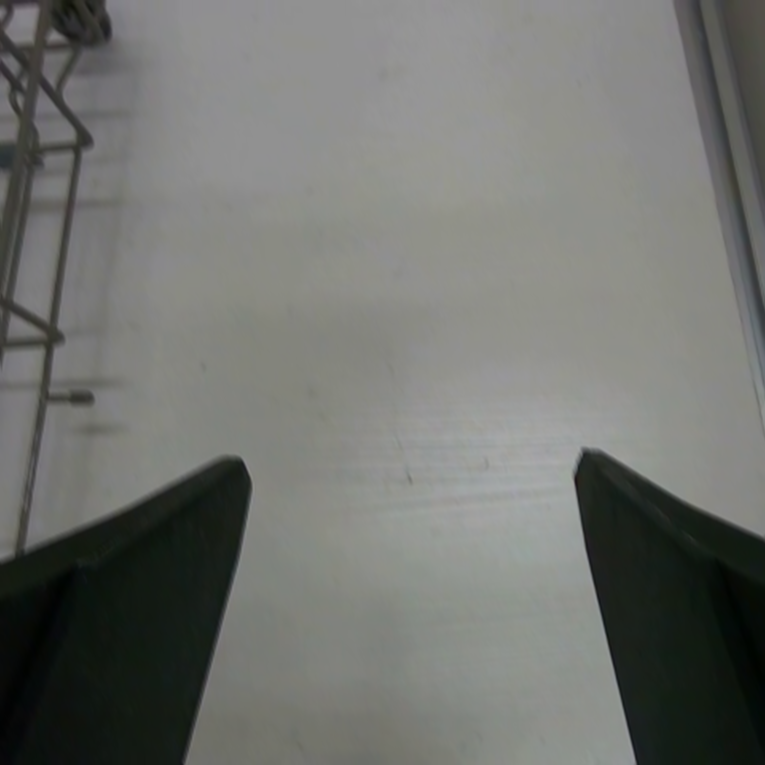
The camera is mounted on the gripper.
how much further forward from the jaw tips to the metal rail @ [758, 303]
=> Roughly 18.0 centimeters.
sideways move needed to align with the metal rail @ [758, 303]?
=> For the metal rail @ [758, 303]: 18.8 centimeters right.
